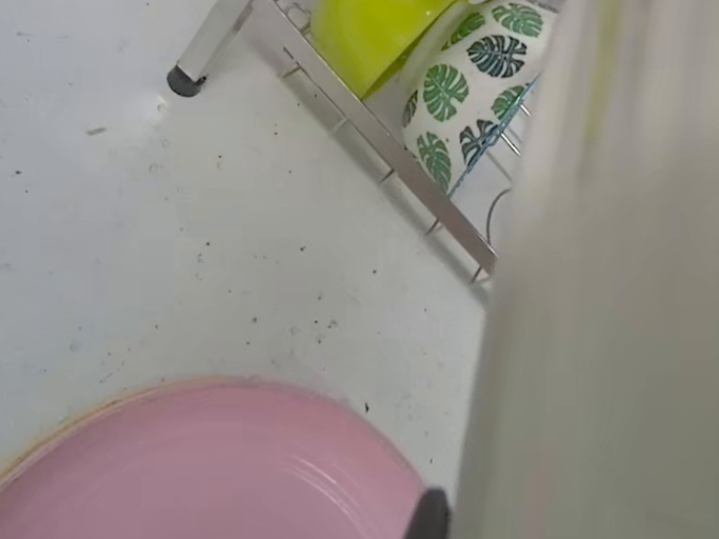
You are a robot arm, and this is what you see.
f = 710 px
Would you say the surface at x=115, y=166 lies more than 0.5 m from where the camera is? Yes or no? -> No
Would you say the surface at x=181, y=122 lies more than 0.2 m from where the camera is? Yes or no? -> Yes
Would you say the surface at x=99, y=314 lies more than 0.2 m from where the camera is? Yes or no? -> Yes
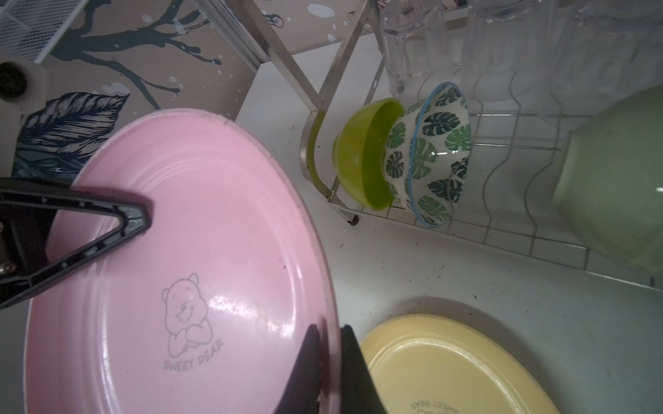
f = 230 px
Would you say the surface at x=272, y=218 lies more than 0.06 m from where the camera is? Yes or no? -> Yes
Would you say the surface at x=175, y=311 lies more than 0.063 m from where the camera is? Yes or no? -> Yes
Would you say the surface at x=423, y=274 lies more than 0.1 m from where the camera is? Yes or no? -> Yes
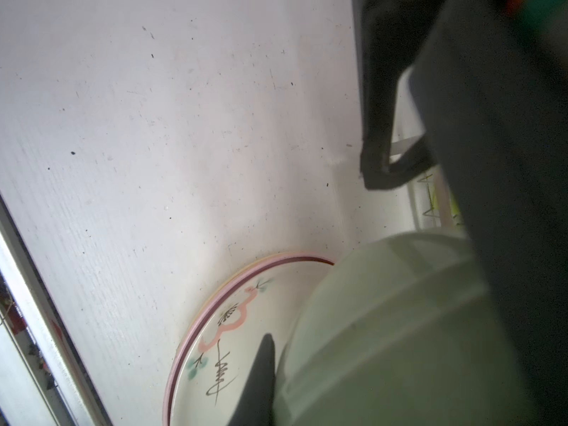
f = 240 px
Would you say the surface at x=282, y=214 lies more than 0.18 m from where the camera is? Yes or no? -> Yes
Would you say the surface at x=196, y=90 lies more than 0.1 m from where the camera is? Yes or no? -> Yes
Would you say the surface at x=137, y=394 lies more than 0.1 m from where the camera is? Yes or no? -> Yes
